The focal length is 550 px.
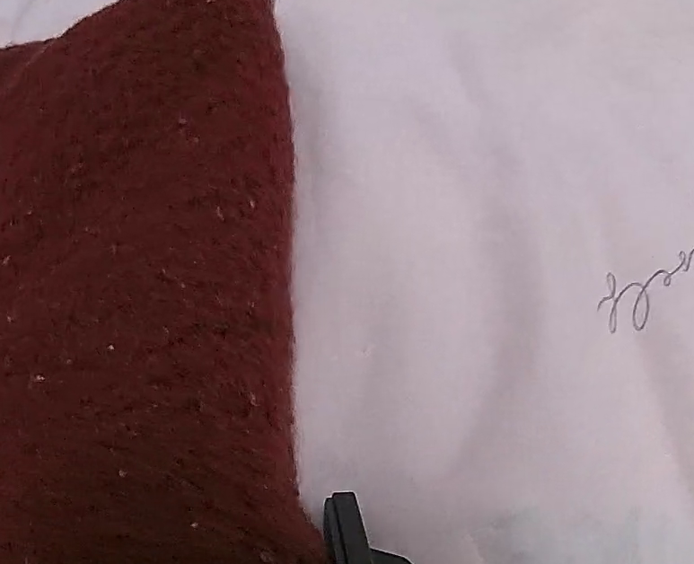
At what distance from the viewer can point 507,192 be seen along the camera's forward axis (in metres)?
0.144

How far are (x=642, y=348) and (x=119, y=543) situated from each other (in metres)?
0.125

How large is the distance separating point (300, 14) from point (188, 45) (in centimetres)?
6.7

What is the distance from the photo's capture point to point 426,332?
12.6 cm

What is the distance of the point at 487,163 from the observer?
0.487 feet

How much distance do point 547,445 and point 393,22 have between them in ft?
0.462

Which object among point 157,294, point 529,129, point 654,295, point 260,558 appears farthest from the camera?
point 529,129

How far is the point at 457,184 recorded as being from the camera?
145mm

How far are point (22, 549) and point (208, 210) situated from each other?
7.7 centimetres

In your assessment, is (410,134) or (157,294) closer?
(157,294)

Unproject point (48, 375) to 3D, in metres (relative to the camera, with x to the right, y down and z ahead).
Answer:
(-0.059, 0.017, 0.097)

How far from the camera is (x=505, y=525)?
0.107 metres

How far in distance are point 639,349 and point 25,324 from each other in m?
0.143

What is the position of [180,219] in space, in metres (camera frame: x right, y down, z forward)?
(-0.033, -0.013, 0.109)

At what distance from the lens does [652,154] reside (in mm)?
154

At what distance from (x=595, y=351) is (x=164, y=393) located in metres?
0.098

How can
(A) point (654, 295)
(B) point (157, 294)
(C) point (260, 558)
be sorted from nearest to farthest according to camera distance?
(C) point (260, 558) < (B) point (157, 294) < (A) point (654, 295)

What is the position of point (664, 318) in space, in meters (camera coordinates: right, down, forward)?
(0.084, 0.007, 0.130)

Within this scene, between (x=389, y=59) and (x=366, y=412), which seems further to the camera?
(x=389, y=59)

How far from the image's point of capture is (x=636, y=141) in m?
0.156

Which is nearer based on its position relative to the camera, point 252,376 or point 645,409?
point 252,376

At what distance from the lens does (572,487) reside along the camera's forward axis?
11.0 cm

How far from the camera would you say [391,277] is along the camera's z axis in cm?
13.2
